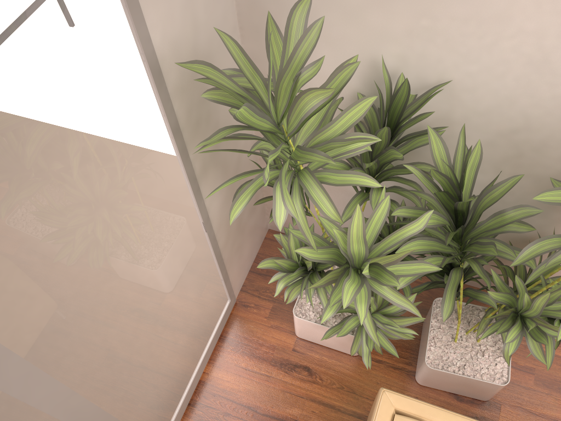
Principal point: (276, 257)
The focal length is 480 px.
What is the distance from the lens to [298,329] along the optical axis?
2869 millimetres

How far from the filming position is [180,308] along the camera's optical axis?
7.66ft

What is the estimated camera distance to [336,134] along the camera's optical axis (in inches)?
63.0

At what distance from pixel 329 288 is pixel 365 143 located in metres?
0.73

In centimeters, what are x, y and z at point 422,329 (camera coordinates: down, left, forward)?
(44, -88, 292)

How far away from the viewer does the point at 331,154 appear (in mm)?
1613

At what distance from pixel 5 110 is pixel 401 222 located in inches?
57.6

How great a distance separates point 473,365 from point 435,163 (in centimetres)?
126

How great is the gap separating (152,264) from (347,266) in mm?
779

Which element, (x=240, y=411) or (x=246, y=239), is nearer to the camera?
(x=240, y=411)

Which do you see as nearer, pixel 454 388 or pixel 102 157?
pixel 102 157

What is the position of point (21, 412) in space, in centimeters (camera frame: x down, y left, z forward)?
(46, 76, 144)

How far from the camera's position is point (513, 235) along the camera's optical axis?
101 inches

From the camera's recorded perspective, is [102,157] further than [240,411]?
No

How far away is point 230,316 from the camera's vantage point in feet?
10.2

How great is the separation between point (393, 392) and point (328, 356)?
93 centimetres

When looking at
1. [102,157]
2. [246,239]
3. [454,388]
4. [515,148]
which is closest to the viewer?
[102,157]

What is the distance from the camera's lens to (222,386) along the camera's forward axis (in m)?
2.87

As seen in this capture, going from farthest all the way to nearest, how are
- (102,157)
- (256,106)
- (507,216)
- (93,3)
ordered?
(507,216) > (256,106) > (102,157) > (93,3)

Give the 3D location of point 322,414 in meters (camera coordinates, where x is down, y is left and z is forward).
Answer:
(0.89, -0.26, 2.74)

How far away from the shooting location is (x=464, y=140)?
5.73 feet

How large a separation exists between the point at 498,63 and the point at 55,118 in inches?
61.0

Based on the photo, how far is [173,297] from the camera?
2.23 metres
